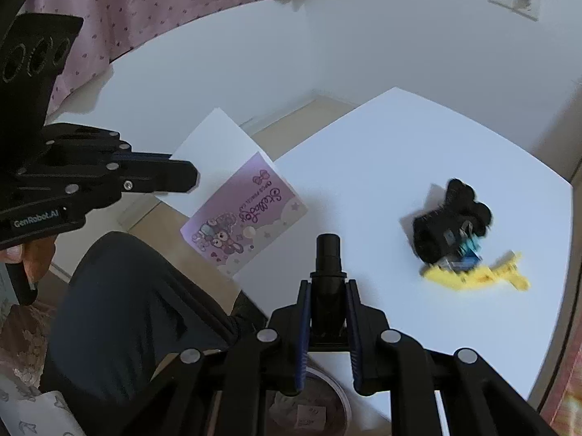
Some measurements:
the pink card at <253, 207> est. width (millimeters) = 39
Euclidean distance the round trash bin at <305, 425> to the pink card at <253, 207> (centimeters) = 54
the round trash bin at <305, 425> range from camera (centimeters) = 42
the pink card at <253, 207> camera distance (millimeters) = 122
